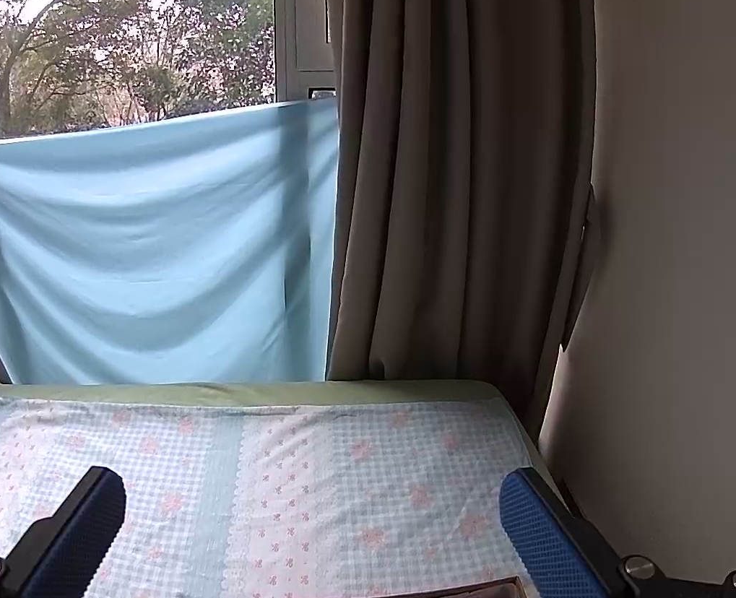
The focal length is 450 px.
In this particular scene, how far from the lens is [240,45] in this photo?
930 mm

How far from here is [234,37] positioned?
91.9 centimetres

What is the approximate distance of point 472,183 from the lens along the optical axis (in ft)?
2.98

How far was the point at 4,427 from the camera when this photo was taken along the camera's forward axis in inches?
29.42

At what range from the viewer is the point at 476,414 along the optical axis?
3.030ft

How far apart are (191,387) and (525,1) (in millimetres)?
1148

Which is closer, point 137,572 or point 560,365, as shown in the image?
point 137,572

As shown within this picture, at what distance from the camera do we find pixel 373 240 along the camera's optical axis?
36.17 inches

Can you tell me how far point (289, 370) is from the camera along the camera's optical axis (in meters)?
1.25

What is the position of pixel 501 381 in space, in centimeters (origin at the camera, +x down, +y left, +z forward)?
(20.6, -34.9, 109.9)

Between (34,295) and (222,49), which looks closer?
(222,49)

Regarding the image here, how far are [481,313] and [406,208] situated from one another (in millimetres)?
327

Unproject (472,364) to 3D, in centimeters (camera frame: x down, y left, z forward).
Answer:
(16.1, -26.9, 110.2)

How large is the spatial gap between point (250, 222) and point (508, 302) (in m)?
0.66

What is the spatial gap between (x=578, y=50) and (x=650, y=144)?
24.7 cm

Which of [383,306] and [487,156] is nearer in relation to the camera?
[487,156]

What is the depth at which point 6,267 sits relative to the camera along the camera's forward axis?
3.244ft

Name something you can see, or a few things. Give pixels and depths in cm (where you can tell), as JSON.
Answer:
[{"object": "wall", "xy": [707, 285]}, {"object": "bed", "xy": [201, 503], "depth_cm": 67.3}, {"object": "blue cloth", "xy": [144, 256], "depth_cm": 105.9}]
